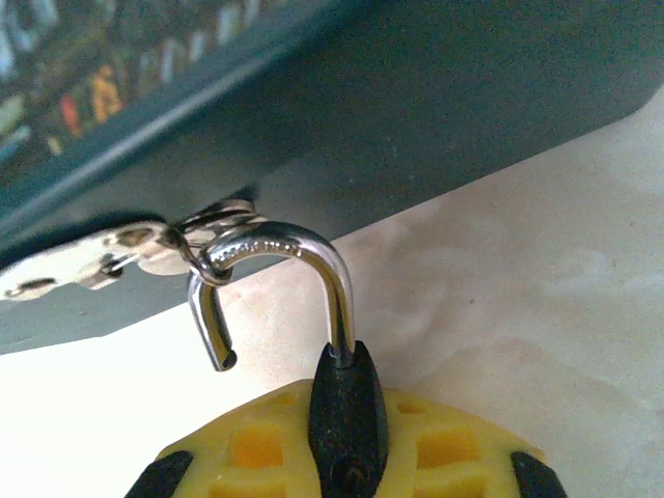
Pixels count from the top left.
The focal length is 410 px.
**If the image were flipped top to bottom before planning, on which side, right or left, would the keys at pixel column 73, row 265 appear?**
left

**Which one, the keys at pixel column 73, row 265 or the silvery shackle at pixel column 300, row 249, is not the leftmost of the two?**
the silvery shackle

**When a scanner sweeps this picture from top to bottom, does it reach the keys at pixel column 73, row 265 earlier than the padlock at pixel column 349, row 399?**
yes

